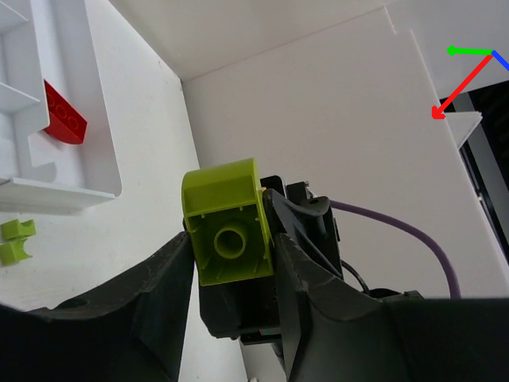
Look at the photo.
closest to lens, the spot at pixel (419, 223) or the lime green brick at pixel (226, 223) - the lime green brick at pixel (226, 223)
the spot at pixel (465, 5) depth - 90.5 centimetres
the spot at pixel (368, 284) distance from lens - 70.7 centimetres
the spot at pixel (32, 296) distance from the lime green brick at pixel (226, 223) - 22.3 centimetres
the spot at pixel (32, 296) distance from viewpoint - 26.9 centimetres
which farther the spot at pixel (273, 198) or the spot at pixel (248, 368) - the spot at pixel (248, 368)
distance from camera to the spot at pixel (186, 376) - 46.1 centimetres
